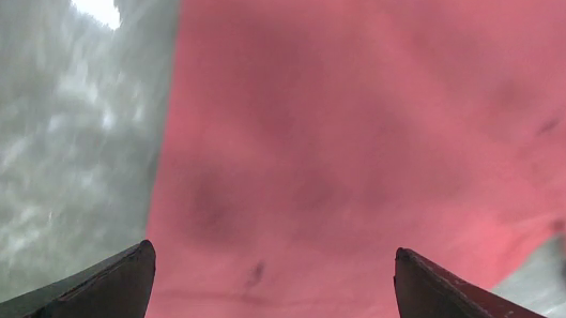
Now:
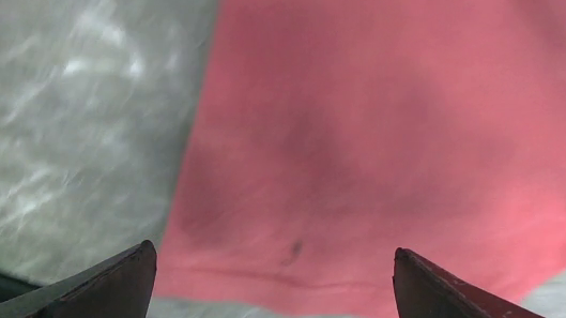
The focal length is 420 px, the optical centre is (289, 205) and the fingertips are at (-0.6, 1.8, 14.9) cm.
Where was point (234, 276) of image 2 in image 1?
[206, 298]
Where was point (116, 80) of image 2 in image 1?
[91, 132]
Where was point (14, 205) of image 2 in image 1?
[5, 242]
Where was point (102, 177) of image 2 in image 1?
[82, 214]
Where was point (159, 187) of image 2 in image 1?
[134, 221]
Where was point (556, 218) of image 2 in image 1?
[489, 231]
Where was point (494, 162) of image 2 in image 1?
[423, 183]
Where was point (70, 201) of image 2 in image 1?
[55, 237]
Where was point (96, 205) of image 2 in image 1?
[78, 239]
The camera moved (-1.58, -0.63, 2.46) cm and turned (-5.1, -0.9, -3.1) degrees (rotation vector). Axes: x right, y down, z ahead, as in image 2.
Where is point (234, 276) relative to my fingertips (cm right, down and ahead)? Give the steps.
Same point in image 1: (206, 298)
Lens distortion: small
Corrected for the turn = (206, 298) rotated by (5.1, 0.9, 3.1) degrees = (210, 255)
Shift in x = 210 - 234 = -24 px
Pixels from centre = 210 - 289 = -79 px
Depth = (focal length × move right - pixels from centre × move ahead) / shift = (420 × (-1.58) - (-79) × 2.46) / (-24) = (-663.6 - (-194.34)) / (-24) = -469.26 / (-24) = 19.6 cm
Right of the camera = (x - centre x) × depth / focal length = (234 - 289) × 19.6 / 420 = -2.6 cm
Down from the camera = (y - centre y) × depth / focal length = (276 - 205) × 19.6 / 420 = 3.3 cm
Offset = (right, down, depth) - fingertips = (-2.6, 3.3, 19.6) - (-0.6, 1.8, 14.9) = (-2.0, 1.5, 4.7) cm
Between the fingers? no
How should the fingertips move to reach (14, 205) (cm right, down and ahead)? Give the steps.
Same point in image 1: (5, 242)
Lens distortion: small, but the shift is too small to rely on once the turn is undone
Depth ≈ 16.1 cm
Right of the camera ≈ -10.7 cm
Down from the camera ≈ 0.0 cm
Offset = (right, down, depth) - fingertips = (-10.7, 0.0, 16.1) - (-0.6, 1.8, 14.9) = (-10.1, -1.8, 1.2) cm
Between the fingers? no
